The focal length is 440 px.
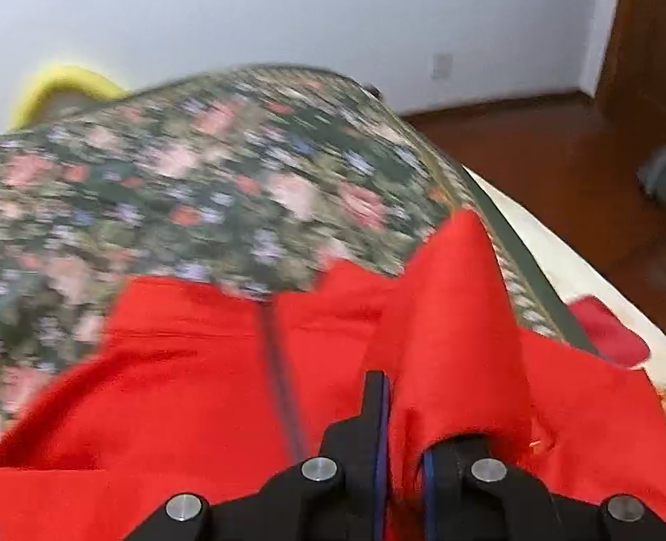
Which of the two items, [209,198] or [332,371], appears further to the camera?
[209,198]

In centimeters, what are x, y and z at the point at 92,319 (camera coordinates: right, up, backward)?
(-23.9, -4.6, -38.5)

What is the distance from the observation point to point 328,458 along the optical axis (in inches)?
3.17

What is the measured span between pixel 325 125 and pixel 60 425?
394mm

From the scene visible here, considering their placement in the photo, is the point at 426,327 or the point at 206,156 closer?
the point at 426,327

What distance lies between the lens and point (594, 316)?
0.36 meters

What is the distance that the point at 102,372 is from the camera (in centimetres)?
27.8

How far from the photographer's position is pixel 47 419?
0.26 meters

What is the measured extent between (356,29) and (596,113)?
1.29m

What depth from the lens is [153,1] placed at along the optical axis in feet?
2.97

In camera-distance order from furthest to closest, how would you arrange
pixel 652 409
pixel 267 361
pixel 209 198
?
pixel 209 198 > pixel 267 361 > pixel 652 409

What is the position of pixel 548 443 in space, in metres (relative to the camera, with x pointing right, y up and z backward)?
(0.102, -0.086, -0.185)

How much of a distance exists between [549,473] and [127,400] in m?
0.26

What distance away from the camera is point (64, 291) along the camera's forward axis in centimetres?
39.4

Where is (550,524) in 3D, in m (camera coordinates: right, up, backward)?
(0.034, -0.043, -0.058)

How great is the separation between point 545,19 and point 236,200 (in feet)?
5.53

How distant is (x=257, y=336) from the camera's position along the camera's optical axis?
29.2 cm

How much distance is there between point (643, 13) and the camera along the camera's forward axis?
1267 mm

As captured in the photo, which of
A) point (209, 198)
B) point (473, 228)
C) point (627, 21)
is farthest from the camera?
point (627, 21)

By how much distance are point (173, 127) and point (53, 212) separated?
0.17 meters

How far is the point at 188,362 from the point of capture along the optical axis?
0.28 metres

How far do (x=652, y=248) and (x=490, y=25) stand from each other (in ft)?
3.21

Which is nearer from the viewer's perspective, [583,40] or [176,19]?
[176,19]
